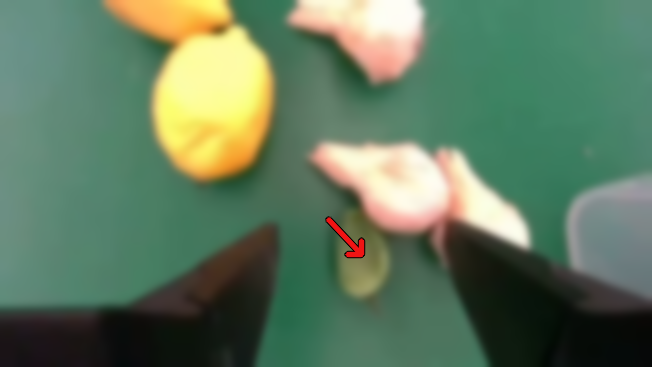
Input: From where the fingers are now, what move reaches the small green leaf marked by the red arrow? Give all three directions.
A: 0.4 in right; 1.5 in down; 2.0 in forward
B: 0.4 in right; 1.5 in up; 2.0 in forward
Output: A
